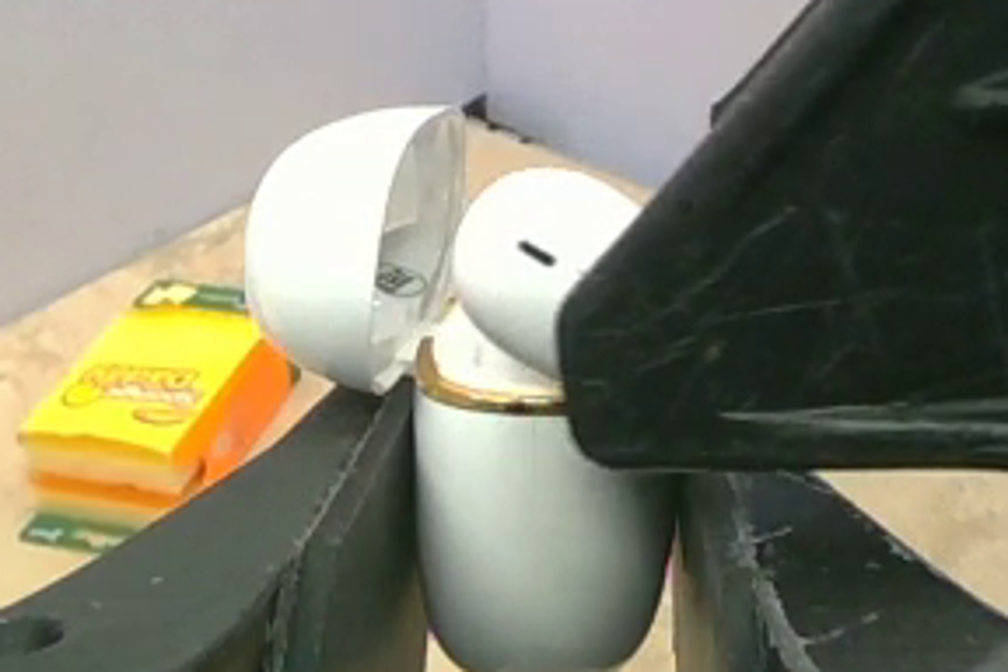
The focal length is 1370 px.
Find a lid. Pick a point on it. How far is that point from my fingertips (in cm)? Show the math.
Where the fingertips would meet: at (555, 380), depth ≈ 14.8 cm
Lid: at (355, 211), depth ≈ 10.7 cm
Ahead = object depth - fingertip depth = 10.7 - 14.8 = -4.1 cm
Right of the fingertips ≈ -1.3 cm
Down from the fingertips ≈ -2.0 cm
Straight-line distance = √(ahead² + right² + down²) = √((-4.1)² + (-1.3)² + (-2.0)²) = 4.7 cm
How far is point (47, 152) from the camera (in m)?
0.694
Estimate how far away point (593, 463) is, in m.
0.099
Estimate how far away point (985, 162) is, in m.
0.085
